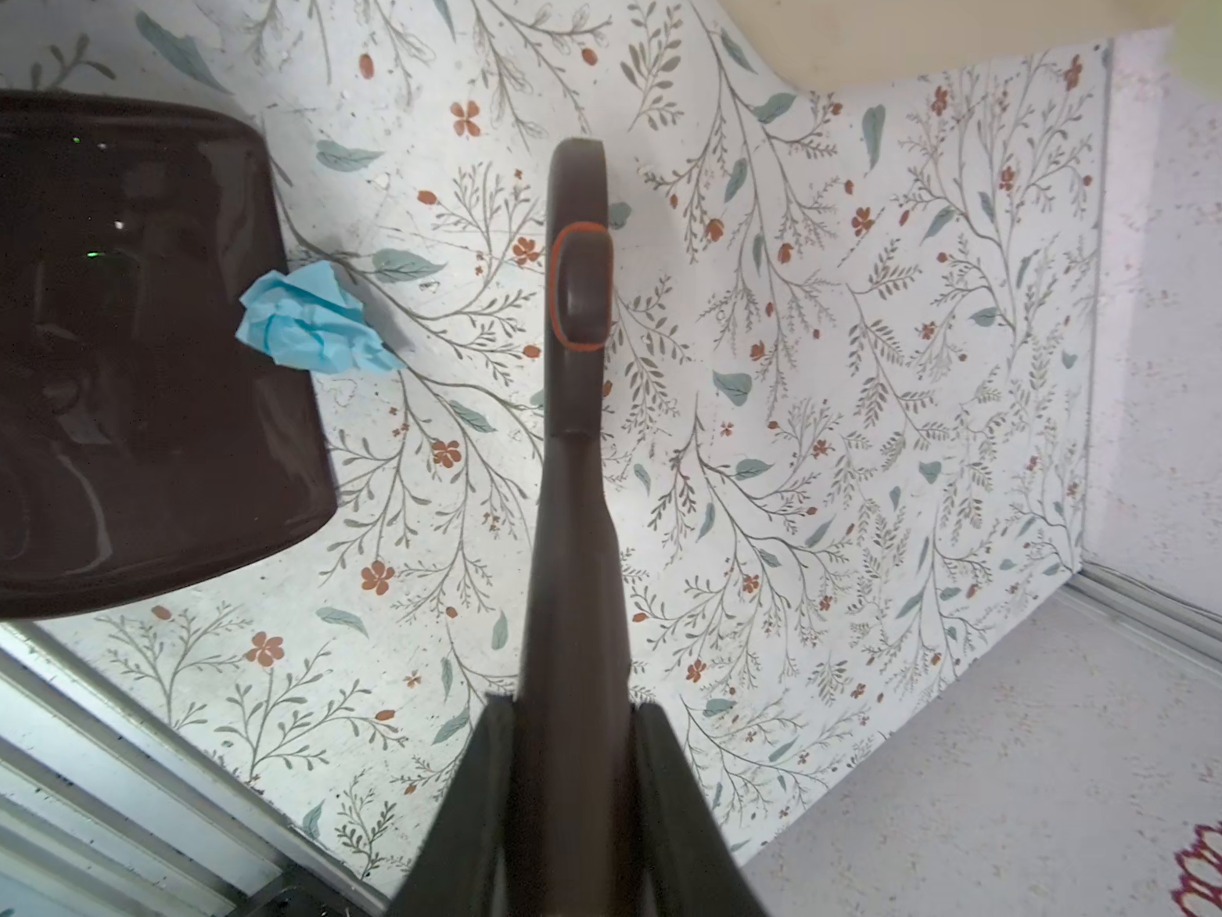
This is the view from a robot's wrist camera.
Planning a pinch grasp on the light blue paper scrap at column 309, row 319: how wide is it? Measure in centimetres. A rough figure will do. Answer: approximately 4 cm
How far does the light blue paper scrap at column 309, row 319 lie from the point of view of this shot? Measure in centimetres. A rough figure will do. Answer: approximately 21 cm
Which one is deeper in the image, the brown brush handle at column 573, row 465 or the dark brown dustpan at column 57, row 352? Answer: the dark brown dustpan
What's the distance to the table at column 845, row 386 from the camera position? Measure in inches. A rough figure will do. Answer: approximately 15 in
